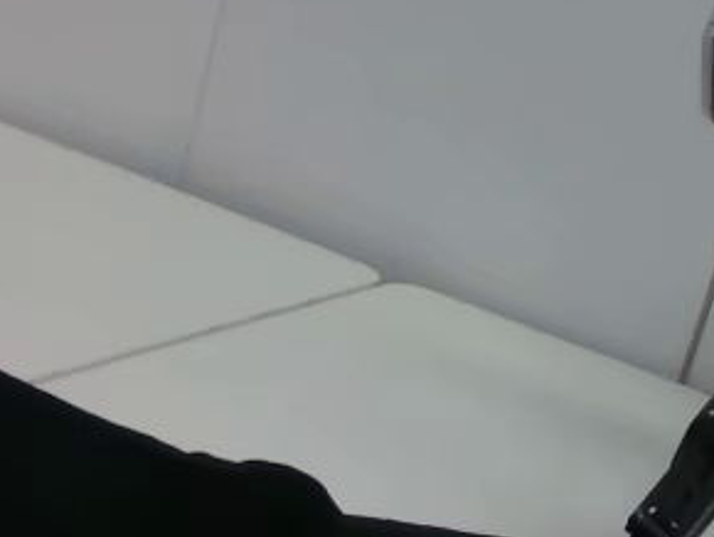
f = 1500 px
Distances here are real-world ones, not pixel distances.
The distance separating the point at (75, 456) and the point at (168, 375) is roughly 12.2 cm.
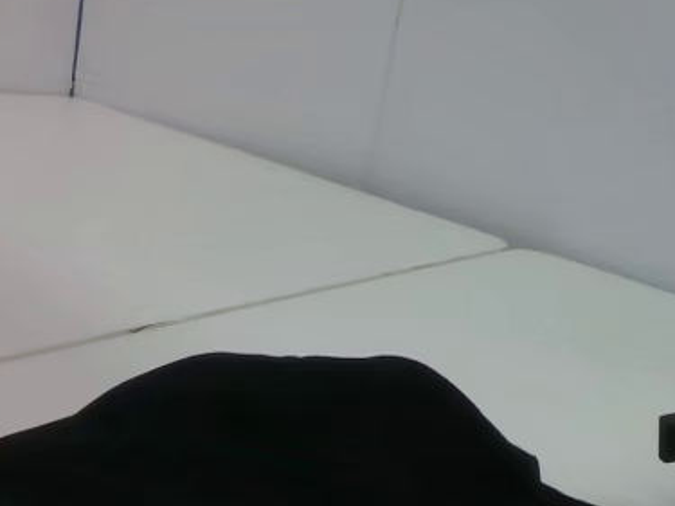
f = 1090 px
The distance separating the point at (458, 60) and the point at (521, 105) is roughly 6.9 cm.
